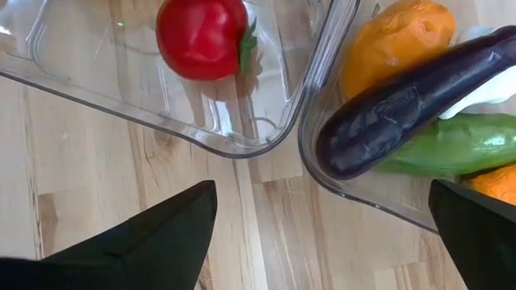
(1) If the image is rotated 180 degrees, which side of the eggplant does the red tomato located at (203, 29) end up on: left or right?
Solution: right
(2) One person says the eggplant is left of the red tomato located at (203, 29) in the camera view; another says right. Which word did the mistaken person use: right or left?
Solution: left
